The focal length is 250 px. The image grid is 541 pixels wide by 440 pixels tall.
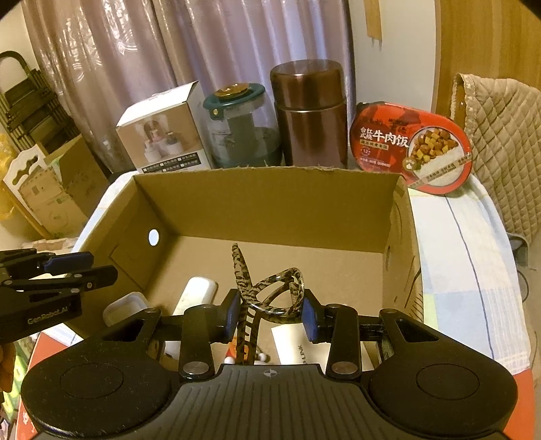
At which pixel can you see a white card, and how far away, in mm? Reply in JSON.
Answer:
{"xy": [291, 345], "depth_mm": 248}

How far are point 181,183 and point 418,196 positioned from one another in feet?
1.163

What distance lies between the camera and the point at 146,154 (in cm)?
37.3

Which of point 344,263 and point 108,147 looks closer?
point 344,263

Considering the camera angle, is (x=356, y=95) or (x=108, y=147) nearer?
(x=356, y=95)

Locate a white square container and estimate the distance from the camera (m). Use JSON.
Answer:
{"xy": [125, 305], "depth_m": 0.259}

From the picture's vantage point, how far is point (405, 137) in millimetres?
329

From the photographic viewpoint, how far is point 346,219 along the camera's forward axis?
273mm

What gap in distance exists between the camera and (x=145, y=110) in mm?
336

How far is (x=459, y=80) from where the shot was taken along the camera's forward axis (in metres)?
0.290

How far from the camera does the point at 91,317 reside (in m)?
0.233

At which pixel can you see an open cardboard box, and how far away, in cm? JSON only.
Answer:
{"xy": [271, 200], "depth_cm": 28.1}

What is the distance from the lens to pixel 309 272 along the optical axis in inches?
12.26

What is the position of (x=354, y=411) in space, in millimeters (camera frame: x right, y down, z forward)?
(18, 38, 42)

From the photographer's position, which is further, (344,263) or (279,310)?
(344,263)

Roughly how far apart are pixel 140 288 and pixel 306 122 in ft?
1.122

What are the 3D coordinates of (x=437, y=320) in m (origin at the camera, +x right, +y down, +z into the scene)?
(0.193, 0.100, 0.234)

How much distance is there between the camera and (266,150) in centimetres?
39.7

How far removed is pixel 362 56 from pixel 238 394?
3.627ft

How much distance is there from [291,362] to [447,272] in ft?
0.740
